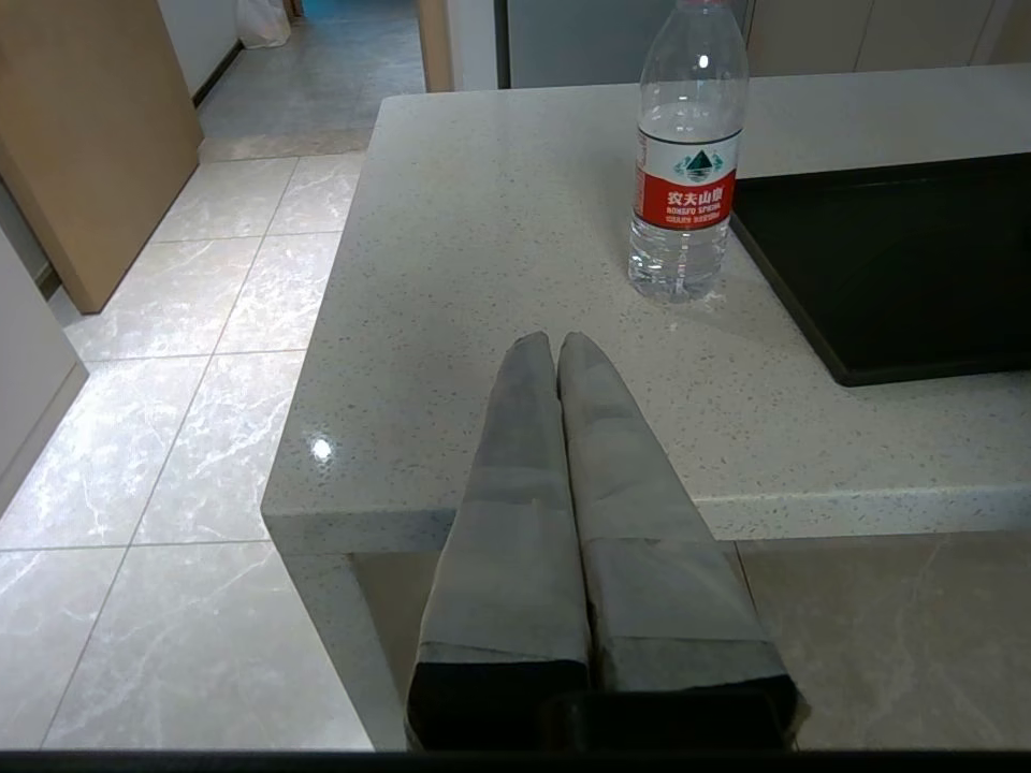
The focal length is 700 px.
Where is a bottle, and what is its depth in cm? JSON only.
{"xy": [691, 114], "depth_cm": 42.6}
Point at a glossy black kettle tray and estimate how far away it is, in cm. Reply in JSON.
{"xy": [915, 280], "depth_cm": 51.3}
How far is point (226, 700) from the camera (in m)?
1.186
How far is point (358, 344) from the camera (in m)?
0.505
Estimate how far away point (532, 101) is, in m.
0.827
